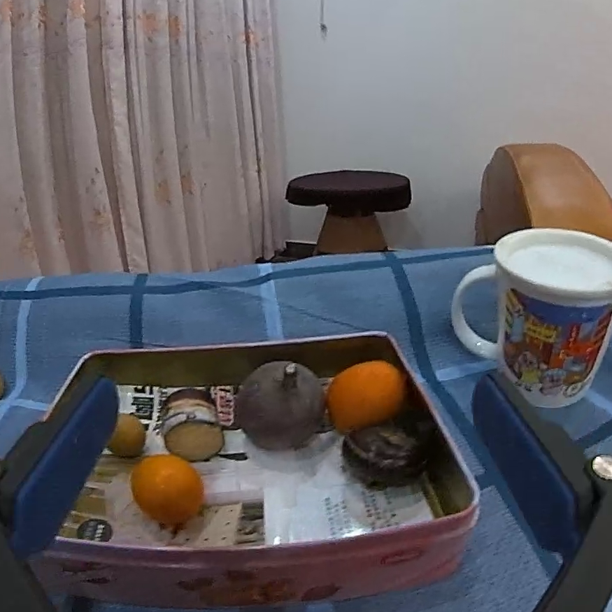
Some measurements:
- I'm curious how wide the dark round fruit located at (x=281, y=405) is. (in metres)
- ~0.051 metres
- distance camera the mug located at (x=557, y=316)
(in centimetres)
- ~20.8 centimetres
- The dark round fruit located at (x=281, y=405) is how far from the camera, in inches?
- ~8.4 inches
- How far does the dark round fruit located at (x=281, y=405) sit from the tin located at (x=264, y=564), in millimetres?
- ~96 millimetres
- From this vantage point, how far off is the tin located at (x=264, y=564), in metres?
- ~0.123 metres
